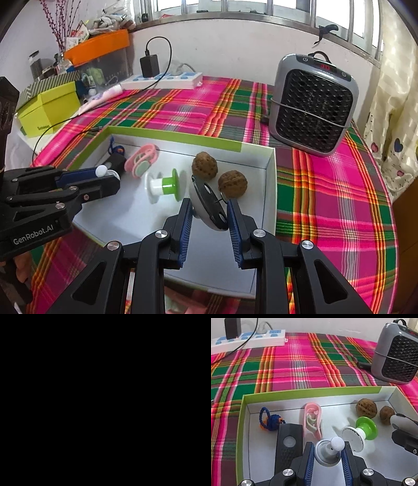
1. Which one's further back, the spot at (332, 381) or the spot at (356, 364)?
spot at (356, 364)
2. Give the depth of the spot at (406, 357) relative to the camera. (Unit: cm) Number only.
22.4
3. The spot at (229, 476) and the spot at (260, 321): how much farther off is the second one, in cm? Number only.
30.3
4. Check whether the distance from the camera to the spot at (262, 476) exceeds 9 cm. Yes or no?
Yes
5. What distance separates the spot at (243, 453) from the camera, in cm? Number only.
11.9
6. What's the straight distance from the spot at (243, 453) over to the spot at (260, 321), in cm? Number only.
47.7
